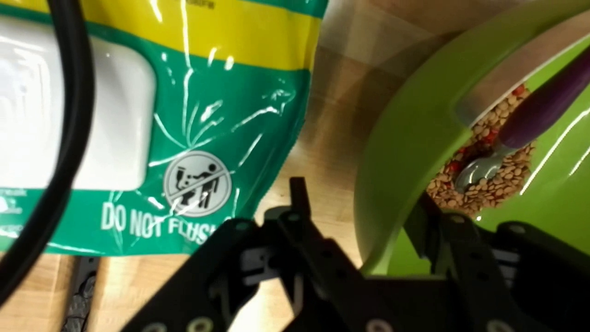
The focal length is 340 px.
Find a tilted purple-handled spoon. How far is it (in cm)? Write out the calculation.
Location: (542, 110)
Edges: (515, 110), (539, 135)
Apparent size = sqrt((539 - 515)^2 + (135 - 110)^2) = 35 px
Real size: about 1.5 cm
Distance = focal length * real size / apparent size = 340 * 1.5 / 35 = 14.6 cm
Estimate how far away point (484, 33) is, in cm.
12.8
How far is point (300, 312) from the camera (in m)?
0.085
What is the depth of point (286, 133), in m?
0.151
